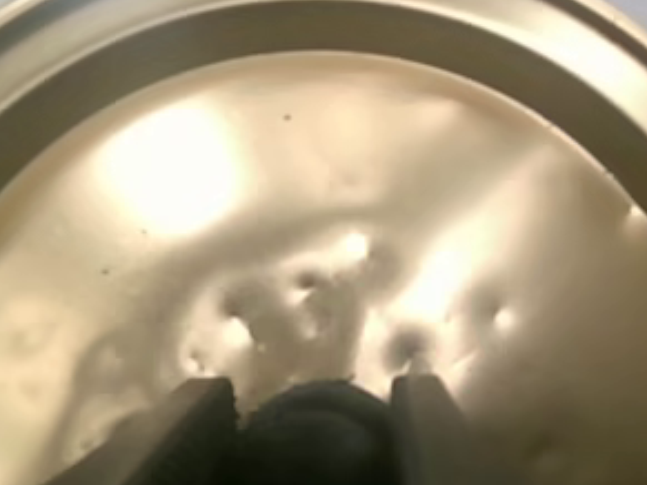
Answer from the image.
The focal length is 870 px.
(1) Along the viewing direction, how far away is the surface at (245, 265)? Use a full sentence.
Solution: The range from the camera to the surface at (245, 265) is 5.9 inches.
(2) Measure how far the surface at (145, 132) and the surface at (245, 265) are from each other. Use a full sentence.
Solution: Taking depth into account, the surface at (145, 132) and the surface at (245, 265) are 1.2 inches apart.
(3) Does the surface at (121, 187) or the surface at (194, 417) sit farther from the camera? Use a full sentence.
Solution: From the camera's viewpoint, the farther of the surface at (121, 187) and the surface at (194, 417) is the surface at (121, 187).
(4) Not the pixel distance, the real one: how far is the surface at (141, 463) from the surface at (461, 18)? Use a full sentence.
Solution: The surface at (141, 463) and the surface at (461, 18) sit about 3.7 inches from each other.
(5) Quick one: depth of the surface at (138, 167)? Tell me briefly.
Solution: The surface at (138, 167) is at a depth of 6.1 inches.
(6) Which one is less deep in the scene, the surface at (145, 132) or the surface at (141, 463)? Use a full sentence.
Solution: Weighing the surface at (145, 132) against the surface at (141, 463) for camera distance, the nearer is the surface at (141, 463).
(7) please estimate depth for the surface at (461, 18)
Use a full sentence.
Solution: Looking through the camera, the surface at (461, 18) is about 5.9 inches away.
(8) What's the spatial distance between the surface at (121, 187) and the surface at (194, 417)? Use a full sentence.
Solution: Measured point to point, the surface at (121, 187) and the surface at (194, 417) are 2.2 inches apart.
